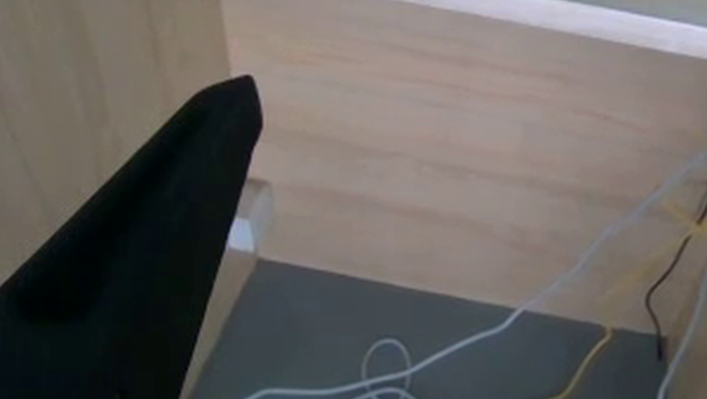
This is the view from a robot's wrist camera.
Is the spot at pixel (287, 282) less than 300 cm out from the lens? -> yes
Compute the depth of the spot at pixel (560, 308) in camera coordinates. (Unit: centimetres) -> 126.0
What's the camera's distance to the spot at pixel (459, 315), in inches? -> 50.8
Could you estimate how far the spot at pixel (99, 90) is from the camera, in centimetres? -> 80.1
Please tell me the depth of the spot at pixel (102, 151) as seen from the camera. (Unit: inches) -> 32.9
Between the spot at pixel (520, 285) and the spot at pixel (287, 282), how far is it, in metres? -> 0.391
